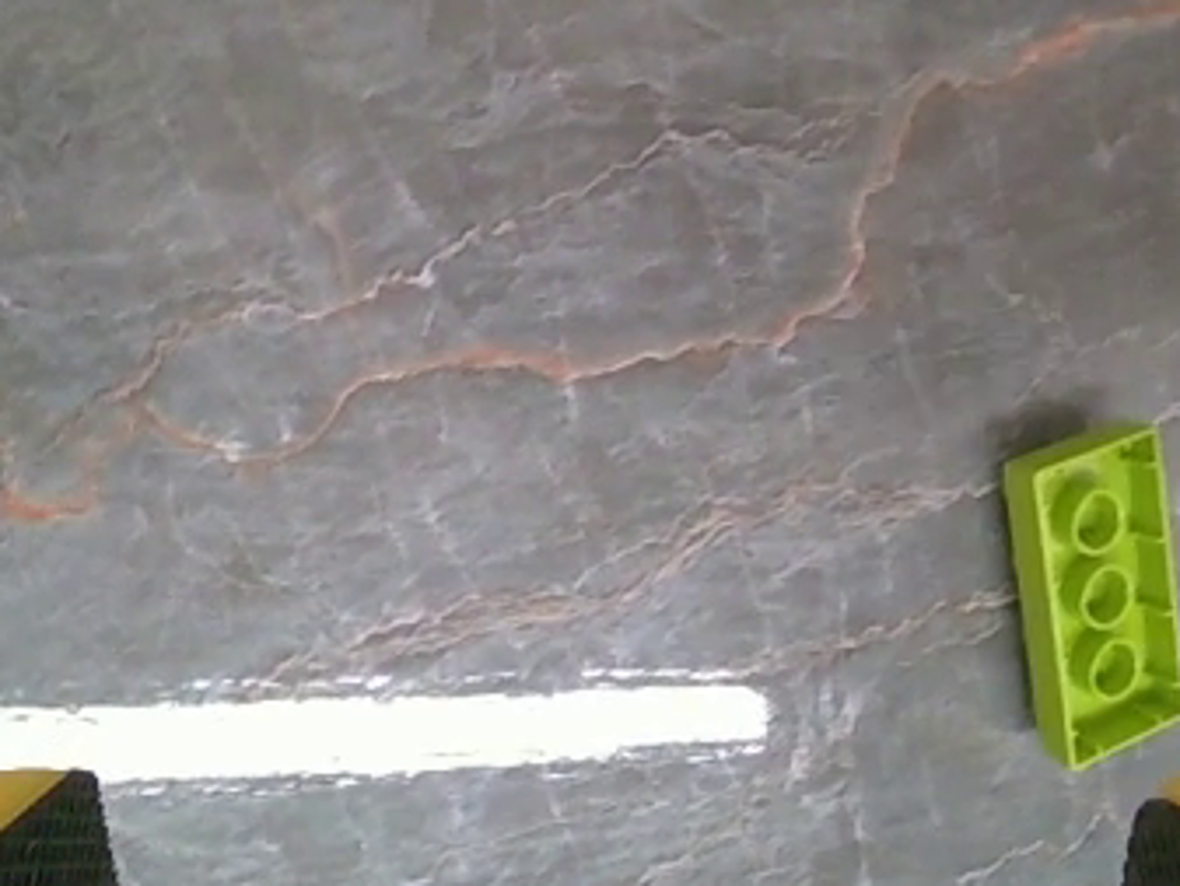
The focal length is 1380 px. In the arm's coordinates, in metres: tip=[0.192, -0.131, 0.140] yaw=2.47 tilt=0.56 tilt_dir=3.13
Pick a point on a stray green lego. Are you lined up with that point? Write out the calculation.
Stray green lego: at (1101, 593)
Spot straight below the gripper: (242, 469)
Error right in the picture ≈ 0.168 m
Error up in the picture ≈ -0.043 m
Picture right, in the arm's axes = (cos(yaw), sin(yaw)) = (cos(2.47), sin(2.47)) = (-0.783, 0.622)
Picture up, in the arm's axes = (-sin(yaw), cos(yaw)) = (-0.622, -0.783)
Move = error right × picture right + error up × picture up = 0.168 × (-0.783, 0.622) + (-0.043) × (-0.622, -0.783) = (-0.105, 0.138) m
Target = tip + move = (0.192, -0.131) + (-0.105, 0.138) = (0.087, 0.007) m
Length of the move = √((-0.105)² + 0.138²) = 0.173 m
Lined up (within 0.02 m)? 0.173 ≥ 0.02, so no
